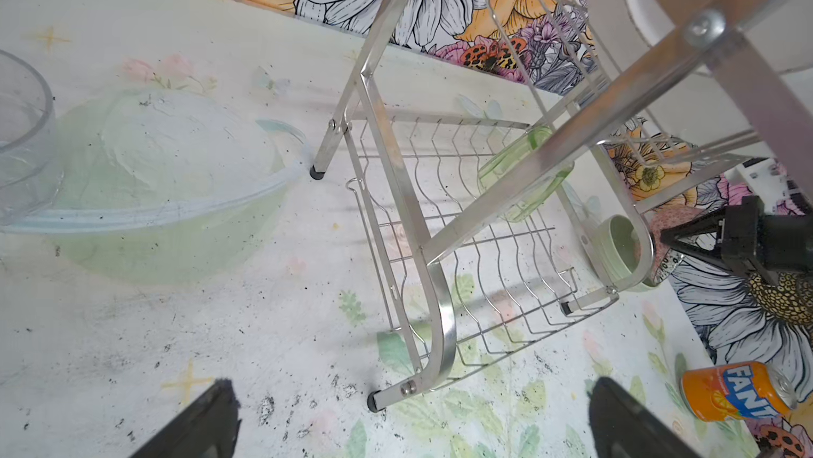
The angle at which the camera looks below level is 51 degrees.
